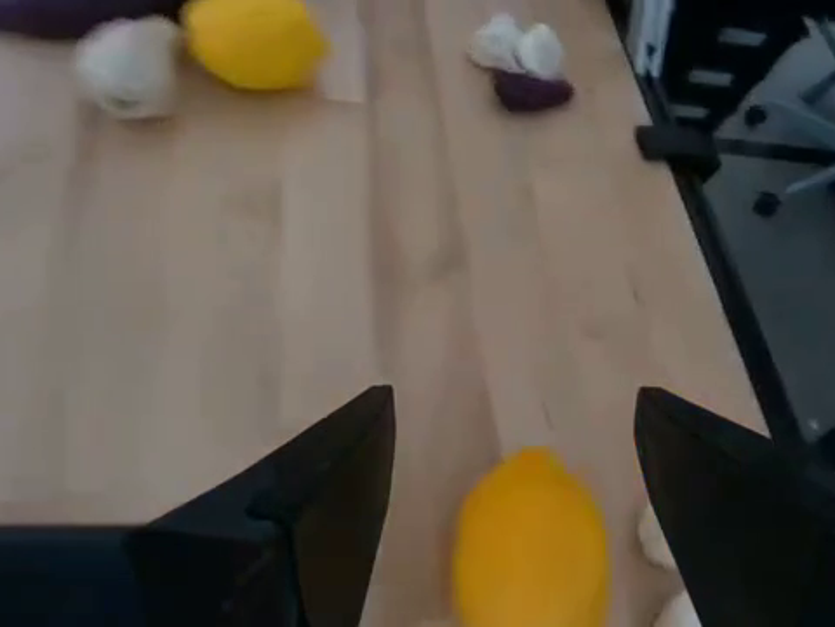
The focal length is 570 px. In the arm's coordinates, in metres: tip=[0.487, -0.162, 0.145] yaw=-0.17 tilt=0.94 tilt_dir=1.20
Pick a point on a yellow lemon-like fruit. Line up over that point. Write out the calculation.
Yellow lemon-like fruit: at (529, 542)
Spot straight below the gripper: (408, 550)
Error right in the image ≈ 0.032 m
Error up in the image ≈ -0.006 m
Image right, in the arm's axes = (cos(yaw), sin(yaw)) = (cos(-0.17), sin(-0.17)) = (0.986, -0.169)
Image up, in the arm's axes = (-sin(yaw), cos(yaw)) = (0.169, 0.986)
Move = error right · image right + error up · image up = 0.032 · (0.986, -0.169) + (-0.006) · (0.169, 0.986) = (0.031, -0.011) m
Target = tip + move = (0.487, -0.162) + (0.031, -0.011) = (0.518, -0.173) m
Distance to move = √(0.031² + (-0.011)²) = 0.033 m
Lined up to begin with (within 0.02 m)? 0.033 ≥ 0.02, so no
